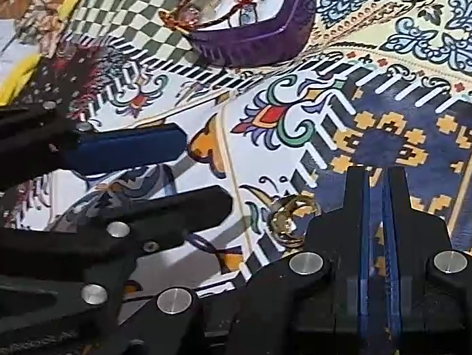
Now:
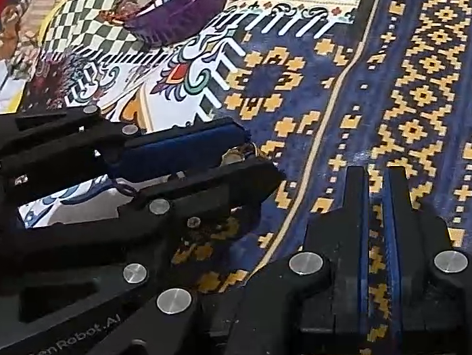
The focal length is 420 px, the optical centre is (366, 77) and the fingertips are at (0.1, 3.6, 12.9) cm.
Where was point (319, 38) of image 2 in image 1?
[441, 113]
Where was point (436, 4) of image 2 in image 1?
out of view
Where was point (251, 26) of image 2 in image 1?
[363, 82]
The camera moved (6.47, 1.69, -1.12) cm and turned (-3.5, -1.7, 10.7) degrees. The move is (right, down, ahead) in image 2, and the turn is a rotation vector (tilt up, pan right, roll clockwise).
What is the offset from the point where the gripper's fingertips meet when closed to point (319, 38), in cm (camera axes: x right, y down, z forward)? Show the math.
Match in image 1: (441, 113)
Lens distortion: small
Without the rotation = (441, 113) rotated by (3.5, 1.7, -10.7) degrees = (457, 72)
Parallax in x = 457 − 319 = 138 px
Pixels from centre = 457 − 366 = 91 px
Depth = (focal length × move right − pixels from centre × move ahead) ÷ parallax = (420 × 6.47 − 91 × (-1.12)) ÷ 138 = (2717.4 − (-101.92)) ÷ 138 = 2819.32 ÷ 138 = 20.4 cm
Right of the camera = (x − centre x) × depth ÷ focal length = (319 − 366) × 20.4 ÷ 420 = -2.3 cm
Down from the camera = (y − centre y) × depth ÷ focal length = (38 − 77) × 20.4 ÷ 420 = -1.9 cm
Offset = (right, down, depth) − fingertips = (-2.3, -1.9, 20.4) − (0.1, 3.6, 12.9) = (-2.4, -5.5, 7.5) cm
Would closing now pinch that exact spot? no
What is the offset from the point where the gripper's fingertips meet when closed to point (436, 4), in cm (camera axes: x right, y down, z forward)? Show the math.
Match in image 1: out of view, so can't triangulate
Depth ≈ 21.0 cm
Right of the camera = (x − centre x) × depth ÷ focal length = (436 − 366) × 21.0 ÷ 420 = 3.5 cm
Down from the camera = (y − centre y) × depth ÷ focal length = (4 − 77) × 21.0 ÷ 420 = -3.6 cm
Offset = (right, down, depth) − fingertips = (3.5, -3.6, 21.0) − (0.1, 3.6, 12.9) = (3.4, -7.2, 8.1) cm
Would closing now pinch that exact spot? no
